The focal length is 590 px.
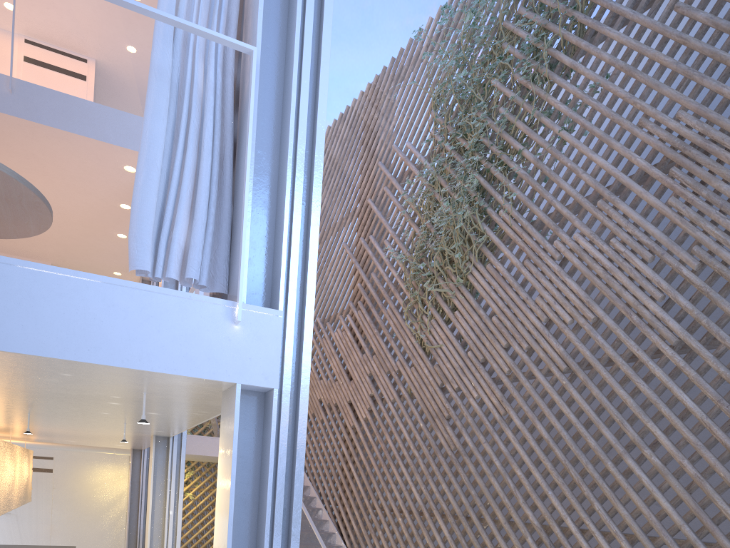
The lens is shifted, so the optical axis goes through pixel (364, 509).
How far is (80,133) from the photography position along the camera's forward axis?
106 inches

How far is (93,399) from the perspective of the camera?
1.64 m

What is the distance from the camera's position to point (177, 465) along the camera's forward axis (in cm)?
297

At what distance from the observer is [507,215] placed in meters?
3.09

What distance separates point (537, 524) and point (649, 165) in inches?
62.2

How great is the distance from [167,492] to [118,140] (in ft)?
5.46

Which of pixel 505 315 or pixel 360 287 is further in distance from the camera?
pixel 360 287

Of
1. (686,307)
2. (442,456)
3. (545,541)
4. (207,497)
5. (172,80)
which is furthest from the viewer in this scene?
(207,497)

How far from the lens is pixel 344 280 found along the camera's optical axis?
4744 mm

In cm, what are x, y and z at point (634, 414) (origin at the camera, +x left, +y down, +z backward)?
(-114, -40, -247)

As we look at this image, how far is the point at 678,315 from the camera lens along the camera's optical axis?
91.6 inches

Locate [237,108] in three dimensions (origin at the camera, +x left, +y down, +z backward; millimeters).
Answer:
(293, -919, -1345)

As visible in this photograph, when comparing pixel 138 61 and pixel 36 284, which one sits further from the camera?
pixel 138 61

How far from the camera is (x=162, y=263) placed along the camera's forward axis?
49.3 inches

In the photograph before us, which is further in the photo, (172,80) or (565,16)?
(565,16)

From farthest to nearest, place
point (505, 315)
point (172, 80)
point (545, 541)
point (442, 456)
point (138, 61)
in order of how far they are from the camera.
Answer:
point (138, 61) > point (442, 456) > point (505, 315) > point (545, 541) > point (172, 80)

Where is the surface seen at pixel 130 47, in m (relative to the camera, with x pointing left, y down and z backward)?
(1.49, -2.94, -3.73)

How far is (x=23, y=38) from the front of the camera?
3687mm

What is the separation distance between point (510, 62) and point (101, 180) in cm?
229

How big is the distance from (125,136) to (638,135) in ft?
7.54

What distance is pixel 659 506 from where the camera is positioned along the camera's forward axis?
3.71 m

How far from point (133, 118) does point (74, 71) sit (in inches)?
64.8

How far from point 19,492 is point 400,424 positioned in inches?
104
